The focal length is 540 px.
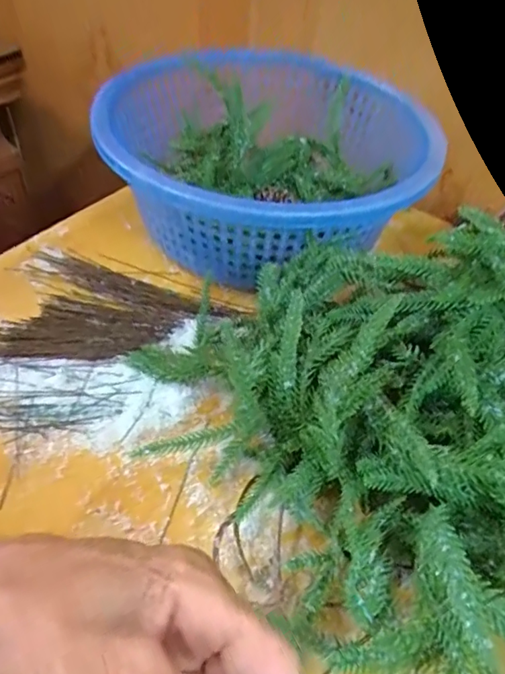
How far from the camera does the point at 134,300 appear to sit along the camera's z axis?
0.423 m

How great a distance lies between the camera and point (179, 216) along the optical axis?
0.377 m

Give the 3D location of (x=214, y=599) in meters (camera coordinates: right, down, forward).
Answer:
(-0.013, 0.087, 0.177)

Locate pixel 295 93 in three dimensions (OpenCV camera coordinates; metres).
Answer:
(0.044, -0.249, 0.550)

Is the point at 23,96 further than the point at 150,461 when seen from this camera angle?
Yes

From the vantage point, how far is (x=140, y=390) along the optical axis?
358 mm

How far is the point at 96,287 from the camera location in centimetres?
42.4

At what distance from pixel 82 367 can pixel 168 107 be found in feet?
0.954

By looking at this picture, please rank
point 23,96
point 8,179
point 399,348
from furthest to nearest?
point 8,179 → point 23,96 → point 399,348

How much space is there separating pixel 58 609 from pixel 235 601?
2.21 inches

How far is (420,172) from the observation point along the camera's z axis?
393 mm

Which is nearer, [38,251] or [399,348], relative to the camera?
[399,348]

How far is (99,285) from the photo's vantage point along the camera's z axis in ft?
1.396

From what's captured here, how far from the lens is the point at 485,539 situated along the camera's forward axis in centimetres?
27.1

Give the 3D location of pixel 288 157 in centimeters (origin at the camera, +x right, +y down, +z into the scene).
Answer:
(3.0, -15.2, 45.5)

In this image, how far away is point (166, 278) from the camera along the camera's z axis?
0.447 m

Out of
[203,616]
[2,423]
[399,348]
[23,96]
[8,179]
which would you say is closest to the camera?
[203,616]

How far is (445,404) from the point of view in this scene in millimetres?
290

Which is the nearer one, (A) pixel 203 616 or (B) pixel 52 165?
(A) pixel 203 616

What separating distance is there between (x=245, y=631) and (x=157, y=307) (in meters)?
0.281

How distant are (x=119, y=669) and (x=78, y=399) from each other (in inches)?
8.81

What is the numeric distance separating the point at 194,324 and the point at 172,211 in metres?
0.086

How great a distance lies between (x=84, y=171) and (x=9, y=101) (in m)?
0.216
